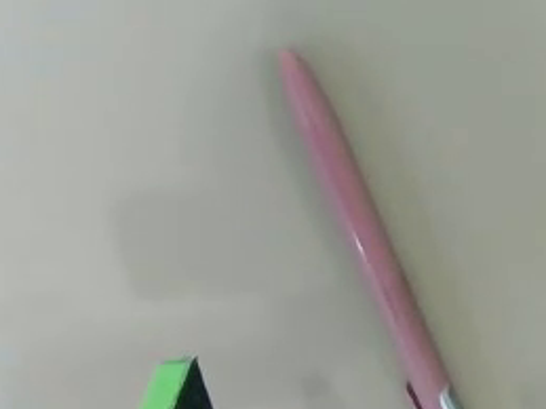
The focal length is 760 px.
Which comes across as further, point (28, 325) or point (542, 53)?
point (28, 325)

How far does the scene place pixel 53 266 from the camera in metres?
0.220

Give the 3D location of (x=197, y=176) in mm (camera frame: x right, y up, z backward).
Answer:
(-20, 7, -196)

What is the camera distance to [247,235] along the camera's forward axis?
0.200 m

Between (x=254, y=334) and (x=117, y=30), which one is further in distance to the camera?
(x=254, y=334)

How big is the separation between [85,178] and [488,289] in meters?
0.111

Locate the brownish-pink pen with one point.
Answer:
(376,266)

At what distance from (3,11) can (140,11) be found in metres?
0.040

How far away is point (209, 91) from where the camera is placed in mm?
185

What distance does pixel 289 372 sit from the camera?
216mm

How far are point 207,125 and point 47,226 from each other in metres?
0.061

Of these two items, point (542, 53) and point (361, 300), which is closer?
point (542, 53)

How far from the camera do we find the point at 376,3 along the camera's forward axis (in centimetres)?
16.7

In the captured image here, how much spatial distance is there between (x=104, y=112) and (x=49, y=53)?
21mm

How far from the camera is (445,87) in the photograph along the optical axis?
0.171 metres

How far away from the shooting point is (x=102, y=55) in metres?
0.188

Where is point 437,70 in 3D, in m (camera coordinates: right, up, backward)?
(0.037, 0.031, -0.170)

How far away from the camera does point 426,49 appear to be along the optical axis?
0.552ft
